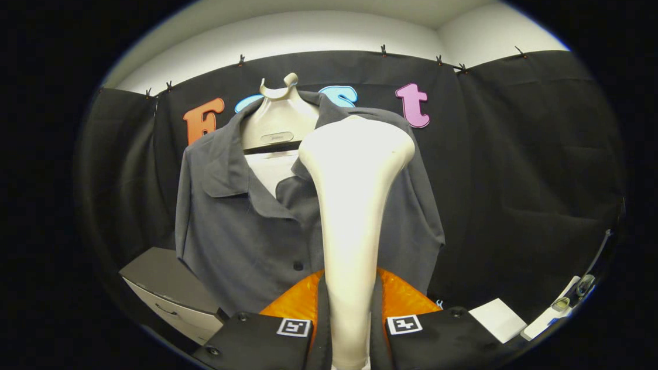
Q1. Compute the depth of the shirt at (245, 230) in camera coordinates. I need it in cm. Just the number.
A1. 24.8

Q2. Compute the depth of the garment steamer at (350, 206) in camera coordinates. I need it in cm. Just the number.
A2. 12.1

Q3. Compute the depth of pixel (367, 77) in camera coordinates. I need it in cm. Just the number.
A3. 80.1

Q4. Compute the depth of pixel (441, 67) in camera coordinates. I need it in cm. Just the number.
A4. 76.1

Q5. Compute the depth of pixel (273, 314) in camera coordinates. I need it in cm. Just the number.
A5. 7.4

